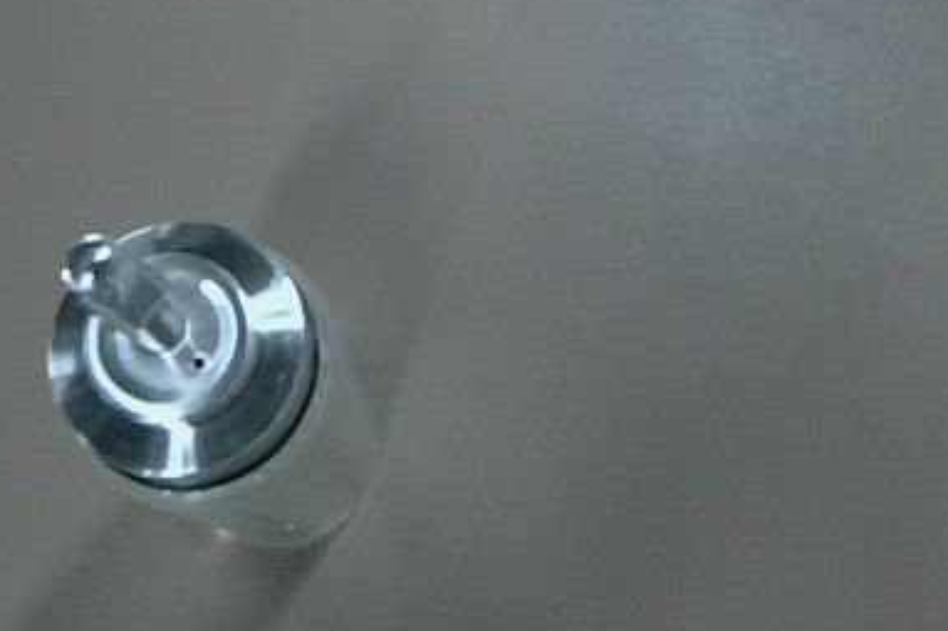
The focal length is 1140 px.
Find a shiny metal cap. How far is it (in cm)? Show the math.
Pixel: (186, 345)
Endpoints: (48, 356), (318, 356)
Size in the image = 318 - 48 = 270 px
True size ≈ 5.2 cm
Distance from the camera = focal length × true size / size in the image = 1140 × 5.2 / 270 = 22.0 cm
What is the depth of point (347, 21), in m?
0.427
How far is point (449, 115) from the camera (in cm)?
41.3
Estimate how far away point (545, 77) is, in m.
0.416
